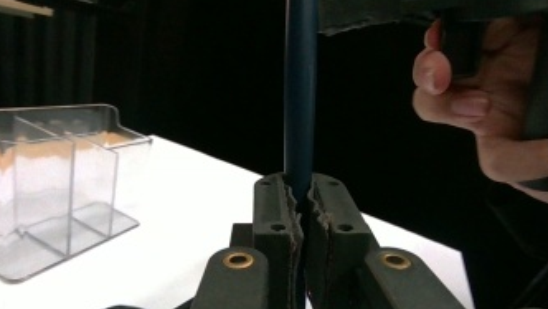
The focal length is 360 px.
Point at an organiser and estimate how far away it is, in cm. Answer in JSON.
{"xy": [50, 162], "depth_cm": 23.1}
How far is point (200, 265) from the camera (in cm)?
31.2
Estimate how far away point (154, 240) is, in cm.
32.8
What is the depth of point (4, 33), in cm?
190.1
